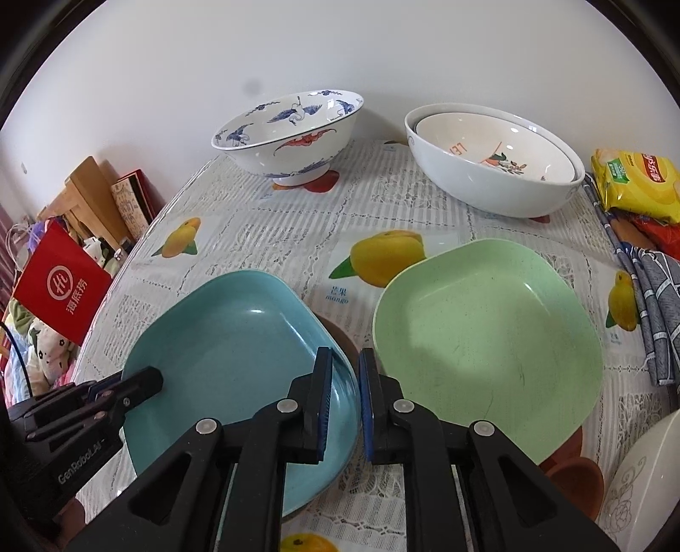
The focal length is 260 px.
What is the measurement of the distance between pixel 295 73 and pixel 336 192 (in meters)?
0.220

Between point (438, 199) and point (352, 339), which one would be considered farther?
point (438, 199)

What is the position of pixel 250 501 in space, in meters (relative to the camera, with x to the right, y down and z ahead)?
(-0.020, 0.044, 0.038)

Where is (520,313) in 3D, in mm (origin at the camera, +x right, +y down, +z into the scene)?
(128, 17, 160)

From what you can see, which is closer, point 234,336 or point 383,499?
point 383,499

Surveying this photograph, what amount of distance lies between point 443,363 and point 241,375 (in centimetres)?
12.5

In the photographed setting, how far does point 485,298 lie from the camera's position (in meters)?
0.171

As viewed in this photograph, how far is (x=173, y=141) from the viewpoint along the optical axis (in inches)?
15.78

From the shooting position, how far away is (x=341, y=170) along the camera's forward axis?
0.294 meters

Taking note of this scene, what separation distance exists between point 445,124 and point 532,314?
238mm

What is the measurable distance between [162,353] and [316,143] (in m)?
0.218

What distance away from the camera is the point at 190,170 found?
461 millimetres

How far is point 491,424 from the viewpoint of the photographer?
0.062 meters

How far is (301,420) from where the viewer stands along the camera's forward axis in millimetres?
72

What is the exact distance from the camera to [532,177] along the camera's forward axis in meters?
0.226

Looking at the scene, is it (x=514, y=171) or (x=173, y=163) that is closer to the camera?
(x=514, y=171)

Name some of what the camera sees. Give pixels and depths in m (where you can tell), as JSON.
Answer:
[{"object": "blue square plate", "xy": [237, 361], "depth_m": 0.145}, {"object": "grey cloth", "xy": [654, 297]}, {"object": "blue-and-red painted bowl", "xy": [288, 136], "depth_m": 0.194}, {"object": "green square plate", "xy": [488, 340], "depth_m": 0.155}, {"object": "white patterned bowl", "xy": [641, 484]}]

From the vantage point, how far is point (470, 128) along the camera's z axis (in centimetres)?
25.5
